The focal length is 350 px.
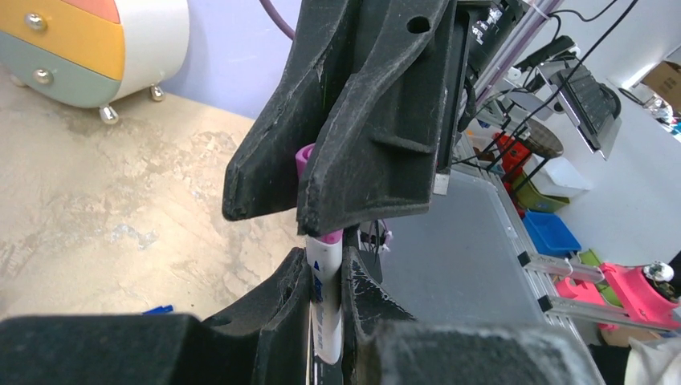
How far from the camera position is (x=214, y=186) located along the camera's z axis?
59.2 centimetres

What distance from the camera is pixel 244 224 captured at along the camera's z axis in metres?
0.57

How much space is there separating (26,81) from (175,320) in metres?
0.71

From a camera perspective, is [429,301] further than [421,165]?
Yes

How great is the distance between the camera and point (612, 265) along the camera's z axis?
879 millimetres

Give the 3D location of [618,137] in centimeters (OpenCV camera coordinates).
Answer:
(197.8, -42.4, 247.3)

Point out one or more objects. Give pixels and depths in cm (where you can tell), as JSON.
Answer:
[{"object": "pink cap", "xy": [303, 159]}, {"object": "pen", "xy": [324, 297], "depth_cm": 12.4}]

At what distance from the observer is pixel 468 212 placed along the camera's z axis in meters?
0.86

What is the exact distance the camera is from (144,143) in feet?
1.93

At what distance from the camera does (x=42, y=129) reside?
527mm

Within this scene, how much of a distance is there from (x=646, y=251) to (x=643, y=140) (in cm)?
76.3

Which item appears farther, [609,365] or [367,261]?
[609,365]

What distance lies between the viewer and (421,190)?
0.13 meters

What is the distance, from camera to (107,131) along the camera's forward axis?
1.884 ft

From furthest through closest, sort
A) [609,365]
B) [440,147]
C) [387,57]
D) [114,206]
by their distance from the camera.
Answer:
[609,365], [114,206], [440,147], [387,57]

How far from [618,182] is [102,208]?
9.728 ft

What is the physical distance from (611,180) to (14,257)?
307.2 cm

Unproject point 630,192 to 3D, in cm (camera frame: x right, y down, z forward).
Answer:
(193.4, -2.7, 232.2)
